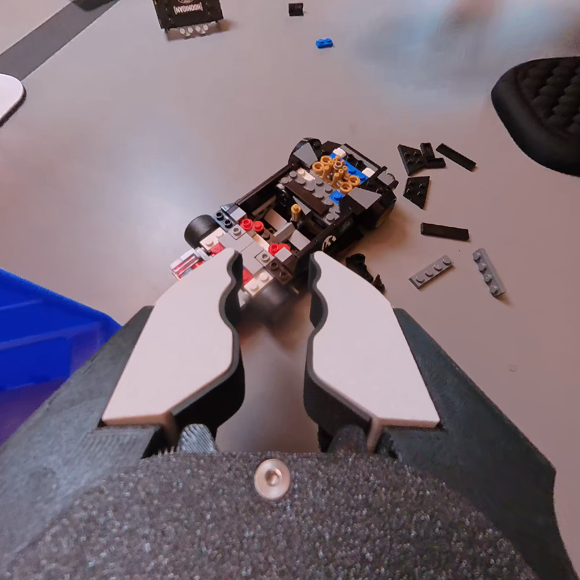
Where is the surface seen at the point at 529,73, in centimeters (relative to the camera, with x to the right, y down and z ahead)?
(20.8, -19.0, 25.7)

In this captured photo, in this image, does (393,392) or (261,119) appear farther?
(261,119)

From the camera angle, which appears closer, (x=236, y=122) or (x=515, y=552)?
(x=515, y=552)

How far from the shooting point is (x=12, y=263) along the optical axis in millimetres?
187

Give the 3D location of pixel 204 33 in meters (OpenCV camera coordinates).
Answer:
(-0.091, -0.271, 0.294)

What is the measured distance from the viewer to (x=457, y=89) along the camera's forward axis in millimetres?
274

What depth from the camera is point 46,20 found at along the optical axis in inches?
11.53

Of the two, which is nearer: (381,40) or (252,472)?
(252,472)

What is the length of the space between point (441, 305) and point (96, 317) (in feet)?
0.63

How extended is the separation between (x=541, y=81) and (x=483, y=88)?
42 millimetres

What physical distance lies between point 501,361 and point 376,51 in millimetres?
308

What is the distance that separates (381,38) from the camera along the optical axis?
0.988ft

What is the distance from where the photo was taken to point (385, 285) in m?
0.20

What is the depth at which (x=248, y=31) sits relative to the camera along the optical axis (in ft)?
0.98

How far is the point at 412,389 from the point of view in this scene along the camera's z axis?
0.233 feet

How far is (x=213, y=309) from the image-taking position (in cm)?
9.1

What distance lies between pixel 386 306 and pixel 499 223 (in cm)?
18.0

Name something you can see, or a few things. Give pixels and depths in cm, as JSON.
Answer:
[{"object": "black studded panel", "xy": [188, 6], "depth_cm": 27.6}, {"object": "blue plate", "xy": [324, 43], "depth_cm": 28.9}, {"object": "half-stripped black lego car", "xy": [291, 213], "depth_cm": 19.5}, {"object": "blue bin", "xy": [2, 323], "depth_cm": 10.8}, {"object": "black tile", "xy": [444, 231], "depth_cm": 20.9}]
